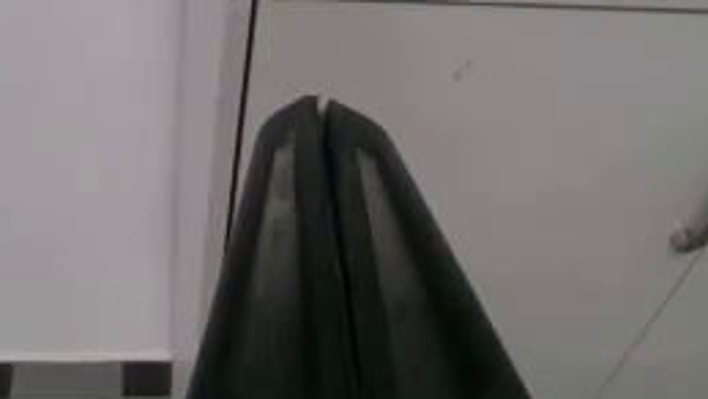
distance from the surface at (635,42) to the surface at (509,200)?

0.076 m.

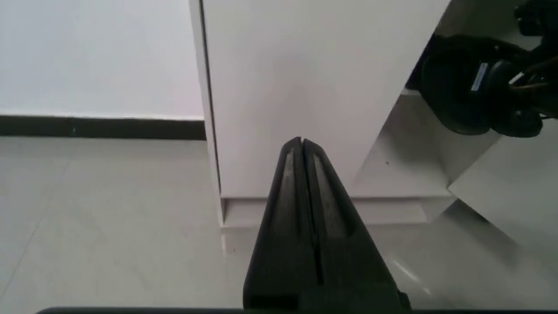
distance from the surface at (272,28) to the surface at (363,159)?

0.212 m.

